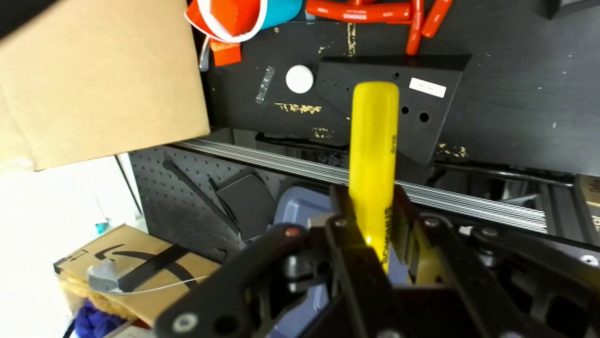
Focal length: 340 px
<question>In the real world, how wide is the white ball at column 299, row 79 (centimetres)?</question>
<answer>Looks like 4.1 centimetres.</answer>
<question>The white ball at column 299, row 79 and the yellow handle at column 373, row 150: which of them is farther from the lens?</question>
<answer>The white ball is more distant.</answer>
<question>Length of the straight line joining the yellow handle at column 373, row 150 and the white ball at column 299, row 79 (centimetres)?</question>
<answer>My estimate is 37.7 centimetres.</answer>
